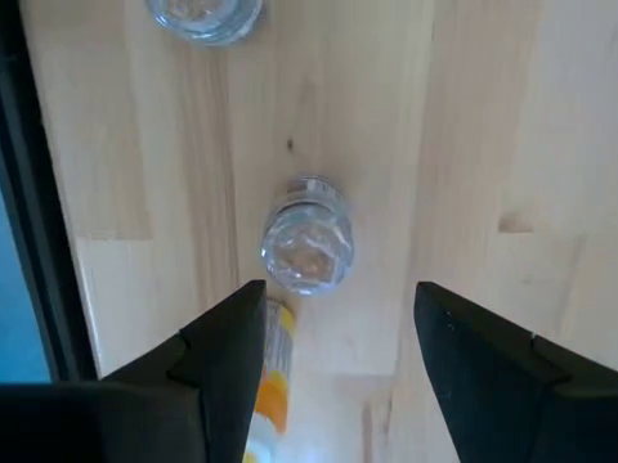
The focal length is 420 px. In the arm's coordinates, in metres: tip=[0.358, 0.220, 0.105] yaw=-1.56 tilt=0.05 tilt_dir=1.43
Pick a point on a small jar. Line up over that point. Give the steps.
Small jar: pixel (307, 247)
Going straight down, the gripper lands at: (338, 206)
Offset right in the image ≈ -0.013 m
Offset up in the image ≈ -0.009 m
Image right, in the arm's axes = (cos(yaw), sin(yaw)) = (cos(-1.56), sin(-1.56)) = (0.011, -1.000)
Image up, in the arm's axes = (-sin(yaw), cos(yaw)) = (1.000, 0.011)
Move = offset right * image right + offset up * image up = -0.013 * (0.011, -1.000) + (-0.009) * (1.000, 0.011) = (-0.009, 0.013) m
Goal = tip + move = (0.358, 0.220) + (-0.009, 0.013) = (0.349, 0.233) m
Length of the move = sqrt((-0.009)^2 + 0.013^2) = 0.016 m
Lined up already (within 0.02 m)? 0.016 < 0.02, so yes
